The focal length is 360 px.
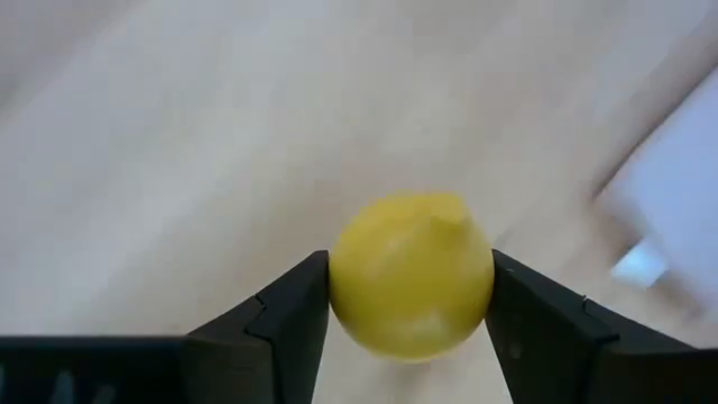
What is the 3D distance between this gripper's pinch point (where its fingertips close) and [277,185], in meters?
0.111

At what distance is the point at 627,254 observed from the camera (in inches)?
9.48

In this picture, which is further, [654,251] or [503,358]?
[654,251]

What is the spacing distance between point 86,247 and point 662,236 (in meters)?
0.333

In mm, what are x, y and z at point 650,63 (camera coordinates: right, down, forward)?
(190, -94, 238)

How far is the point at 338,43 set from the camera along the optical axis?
20.1cm

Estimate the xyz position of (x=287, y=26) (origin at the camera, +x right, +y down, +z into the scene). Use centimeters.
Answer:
(-4.0, -9.7, 19.5)

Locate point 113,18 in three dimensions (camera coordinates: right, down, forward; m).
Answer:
(-0.124, -0.094, 0.180)

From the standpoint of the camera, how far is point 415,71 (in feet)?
0.687

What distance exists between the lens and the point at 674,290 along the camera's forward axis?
25.4cm

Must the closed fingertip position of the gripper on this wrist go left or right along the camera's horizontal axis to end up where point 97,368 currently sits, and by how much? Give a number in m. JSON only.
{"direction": "left", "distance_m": 0.036}

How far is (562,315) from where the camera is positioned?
0.213 feet

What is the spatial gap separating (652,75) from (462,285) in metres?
0.252

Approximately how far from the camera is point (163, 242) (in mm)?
183

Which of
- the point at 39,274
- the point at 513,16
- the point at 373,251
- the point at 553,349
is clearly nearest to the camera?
the point at 553,349

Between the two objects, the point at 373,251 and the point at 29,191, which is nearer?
the point at 373,251

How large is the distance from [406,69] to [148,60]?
0.450 feet

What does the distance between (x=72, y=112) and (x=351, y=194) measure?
0.147m

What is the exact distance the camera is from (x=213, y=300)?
0.193 metres

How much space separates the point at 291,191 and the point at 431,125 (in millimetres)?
90

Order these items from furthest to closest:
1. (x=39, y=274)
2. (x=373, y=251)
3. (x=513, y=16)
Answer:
(x=513, y=16) → (x=39, y=274) → (x=373, y=251)

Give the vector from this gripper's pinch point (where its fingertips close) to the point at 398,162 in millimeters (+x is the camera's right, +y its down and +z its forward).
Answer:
(11, -44, 102)

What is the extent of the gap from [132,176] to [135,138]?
2.0 centimetres

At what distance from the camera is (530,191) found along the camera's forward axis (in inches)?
8.98

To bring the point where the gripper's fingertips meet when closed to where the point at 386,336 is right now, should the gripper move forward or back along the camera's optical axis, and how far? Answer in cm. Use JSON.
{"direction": "back", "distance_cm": 2.2}

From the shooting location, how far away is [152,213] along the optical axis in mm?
188

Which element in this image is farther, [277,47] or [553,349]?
[277,47]
